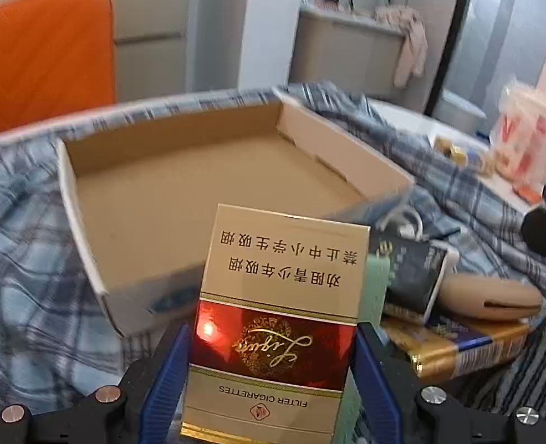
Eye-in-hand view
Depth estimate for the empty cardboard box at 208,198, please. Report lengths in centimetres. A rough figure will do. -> 27 centimeters
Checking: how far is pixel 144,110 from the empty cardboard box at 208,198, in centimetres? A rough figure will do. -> 21 centimeters
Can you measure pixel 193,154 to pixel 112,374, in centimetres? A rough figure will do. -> 22 centimeters
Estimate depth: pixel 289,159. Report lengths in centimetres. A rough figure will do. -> 34 centimeters
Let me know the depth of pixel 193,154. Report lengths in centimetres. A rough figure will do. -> 32 centimeters
